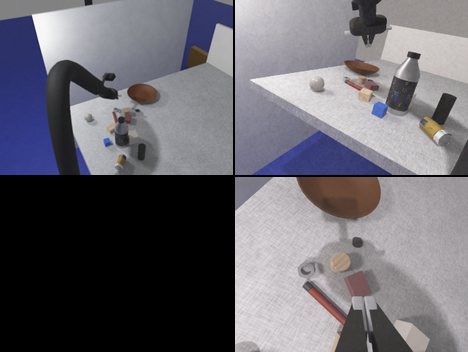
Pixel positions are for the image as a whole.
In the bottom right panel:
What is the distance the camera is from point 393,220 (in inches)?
13.05

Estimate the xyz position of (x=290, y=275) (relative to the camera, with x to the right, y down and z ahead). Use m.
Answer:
(-0.106, 0.019, 0.226)

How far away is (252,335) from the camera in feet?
0.624

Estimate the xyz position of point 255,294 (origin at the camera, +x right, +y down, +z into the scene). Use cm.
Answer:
(-15.2, 4.7, 20.3)

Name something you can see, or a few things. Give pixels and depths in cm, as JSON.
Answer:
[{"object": "bowl", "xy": [342, 193], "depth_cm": 29.6}, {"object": "cylinder", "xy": [340, 262], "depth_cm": 23.3}, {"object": "nut", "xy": [304, 266], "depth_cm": 22.6}, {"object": "key", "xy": [353, 241], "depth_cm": 27.7}, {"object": "marker", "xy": [325, 302], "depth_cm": 21.9}, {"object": "cube", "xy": [412, 336], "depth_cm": 22.1}]

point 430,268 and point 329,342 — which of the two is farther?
point 430,268

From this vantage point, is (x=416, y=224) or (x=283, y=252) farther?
(x=416, y=224)

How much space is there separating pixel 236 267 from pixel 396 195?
39.6 centimetres

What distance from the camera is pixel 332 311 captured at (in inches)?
8.67

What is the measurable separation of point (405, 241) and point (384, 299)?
15.9cm

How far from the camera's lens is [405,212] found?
35.2 centimetres

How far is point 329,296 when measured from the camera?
0.780 feet

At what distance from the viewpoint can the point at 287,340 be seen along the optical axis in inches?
7.96

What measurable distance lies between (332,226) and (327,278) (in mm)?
110

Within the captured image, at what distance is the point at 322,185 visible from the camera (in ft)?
0.937

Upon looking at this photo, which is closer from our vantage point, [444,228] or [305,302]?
[305,302]

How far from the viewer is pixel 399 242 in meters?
0.319

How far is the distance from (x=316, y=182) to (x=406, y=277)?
0.292 meters
